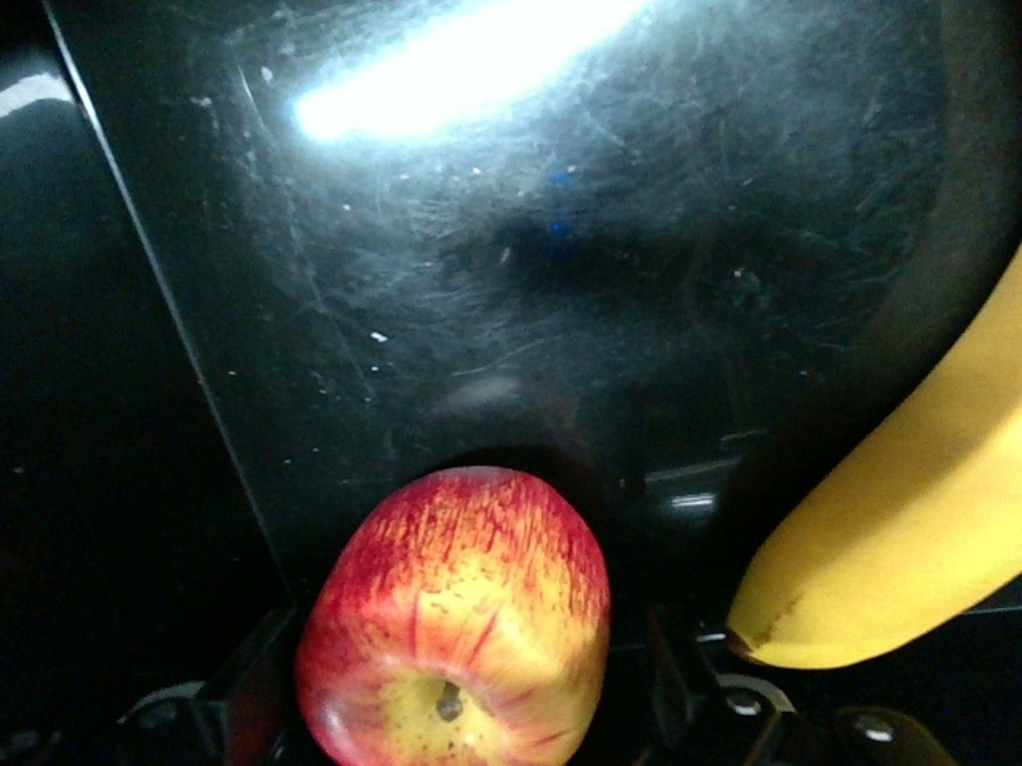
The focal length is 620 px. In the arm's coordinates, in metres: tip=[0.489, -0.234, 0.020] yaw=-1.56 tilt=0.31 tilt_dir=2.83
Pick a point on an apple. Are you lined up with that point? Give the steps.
Apple: at (452, 647)
Where the gripper would land: (490, 564)
Gap right in the picture ≈ 0.002 m
Gap up in the picture ≈ 0.030 m, ignoring height (the point only appears below the landing spot because of the viewpoint)
Picture right, in the arm's axes = (cos(yaw), sin(yaw)) = (cos(-1.56), sin(-1.56)) = (0.011, -1.000)
Picture up, in the arm's axes = (-sin(yaw), cos(yaw)) = (1.000, 0.011)
Move = gap right × picture right + gap up × picture up = 0.002 × (0.011, -1.000) + 0.030 × (1.000, 0.011) = (0.030, -0.002) m
New position = tip + move = (0.489, -0.234) + (0.030, -0.002) = (0.519, -0.236) m
Length of the move = √(0.030² + (-0.002)²) = 0.030 m
Lined up (within 0.02 m)? 0.030 ≥ 0.02, so no
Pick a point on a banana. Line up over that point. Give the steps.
Banana: at (906, 535)
Where the gripper would land: (490, 564)
Gap right in the picture ≈ 0.097 m
Gap up in the picture ≈ 0.038 m
Picture right, in the arm's axes = (cos(yaw), sin(yaw)) = (cos(-1.56), sin(-1.56)) = (0.011, -1.000)
Picture up, in the arm's axes = (-sin(yaw), cos(yaw)) = (1.000, 0.011)
Move = gap right × picture right + gap up × picture up = 0.097 × (0.011, -1.000) + 0.038 × (1.000, 0.011) = (0.039, -0.097) m
New position = tip + move = (0.489, -0.234) + (0.039, -0.097) = (0.528, -0.331) m
Length of the move = √(0.039² + (-0.097)²) = 0.105 m
Already lined up (within 0.02 m)? 0.105 ≥ 0.02, so no
